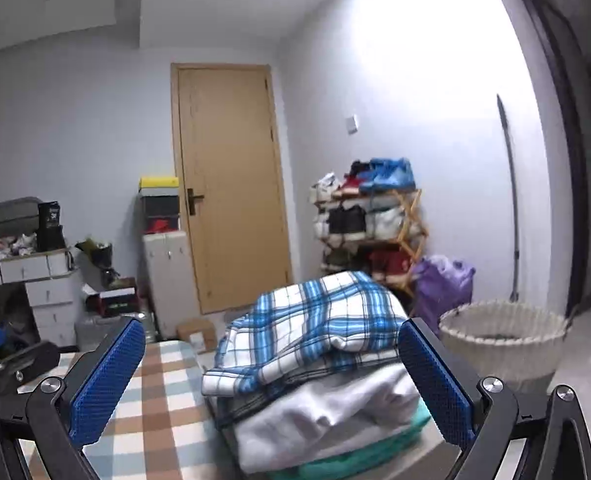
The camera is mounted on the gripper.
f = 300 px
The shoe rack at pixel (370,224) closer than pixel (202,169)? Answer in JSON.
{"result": true}
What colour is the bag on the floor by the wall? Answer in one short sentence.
The bag is purple.
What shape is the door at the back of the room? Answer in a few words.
A tall rectangle
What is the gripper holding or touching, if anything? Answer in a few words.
Folded or bundled cloth
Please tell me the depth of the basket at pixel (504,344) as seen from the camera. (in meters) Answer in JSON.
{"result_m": 0.64}
